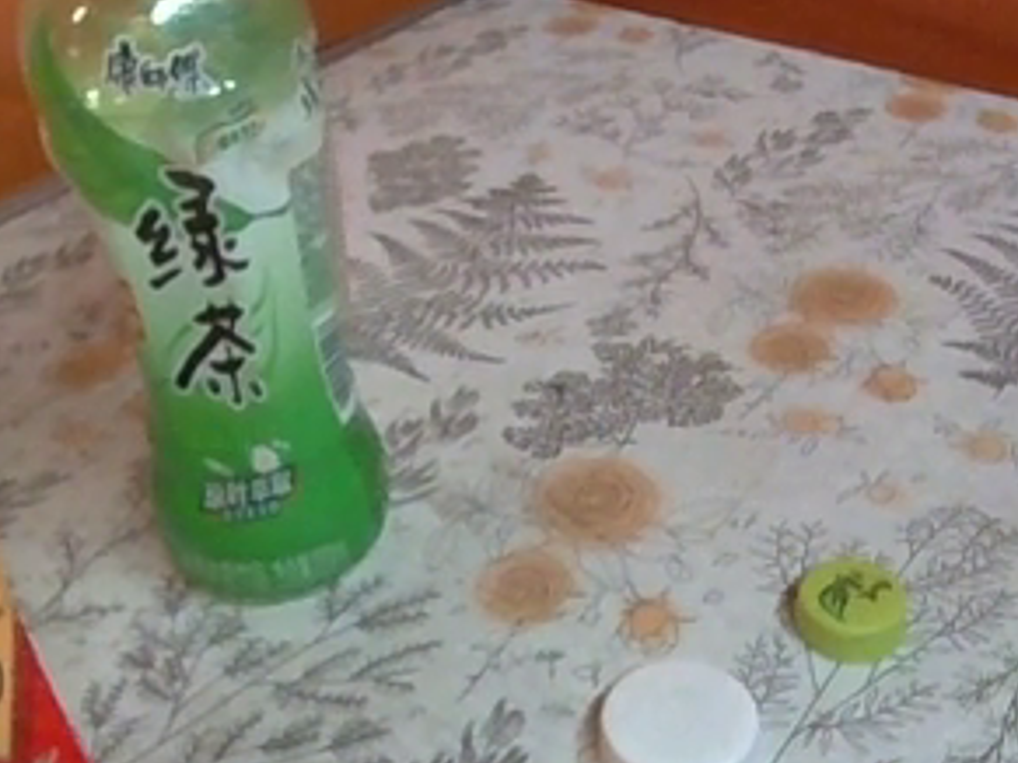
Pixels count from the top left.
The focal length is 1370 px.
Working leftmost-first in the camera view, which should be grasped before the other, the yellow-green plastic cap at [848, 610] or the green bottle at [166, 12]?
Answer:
the green bottle
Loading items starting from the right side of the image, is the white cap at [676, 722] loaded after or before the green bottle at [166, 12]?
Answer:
before
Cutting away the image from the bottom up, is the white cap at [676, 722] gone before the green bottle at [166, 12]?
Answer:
yes
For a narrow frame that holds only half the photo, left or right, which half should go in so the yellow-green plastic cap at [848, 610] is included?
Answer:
right
